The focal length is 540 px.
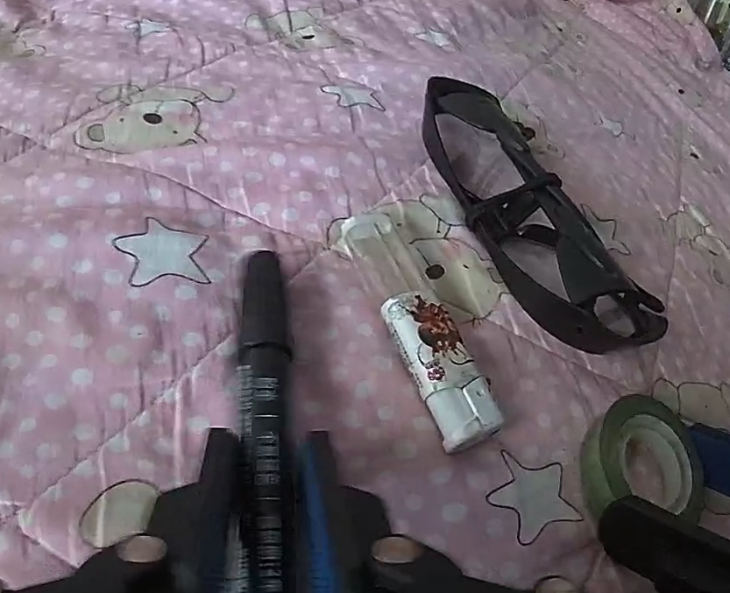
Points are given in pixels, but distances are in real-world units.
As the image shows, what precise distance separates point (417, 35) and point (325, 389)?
0.26 metres

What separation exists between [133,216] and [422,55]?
211 mm

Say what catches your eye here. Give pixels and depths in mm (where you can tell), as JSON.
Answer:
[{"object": "black cylindrical marker pen", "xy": [262, 405], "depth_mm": 123}, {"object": "black wraparound plastic safety glasses", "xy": [538, 222]}]

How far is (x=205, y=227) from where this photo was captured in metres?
0.17

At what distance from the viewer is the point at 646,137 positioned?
12.53 inches

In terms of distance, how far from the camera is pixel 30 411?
0.372ft

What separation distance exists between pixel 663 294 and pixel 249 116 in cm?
19.3

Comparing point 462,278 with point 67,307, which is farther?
point 462,278

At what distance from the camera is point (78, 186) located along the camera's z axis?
0.540 feet

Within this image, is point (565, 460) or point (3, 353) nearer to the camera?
point (3, 353)

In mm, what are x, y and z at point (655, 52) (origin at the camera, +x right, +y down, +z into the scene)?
(320, -253, 473)

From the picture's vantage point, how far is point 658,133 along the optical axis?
1.089 feet

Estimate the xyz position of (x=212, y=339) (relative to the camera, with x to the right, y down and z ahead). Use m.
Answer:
(-0.041, 0.012, 0.141)

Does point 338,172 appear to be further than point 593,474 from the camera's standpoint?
Yes

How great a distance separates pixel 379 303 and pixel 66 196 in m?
0.11

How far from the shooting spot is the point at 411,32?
0.32 metres

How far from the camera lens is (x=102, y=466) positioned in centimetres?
11.1

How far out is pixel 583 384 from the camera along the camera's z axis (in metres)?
0.17
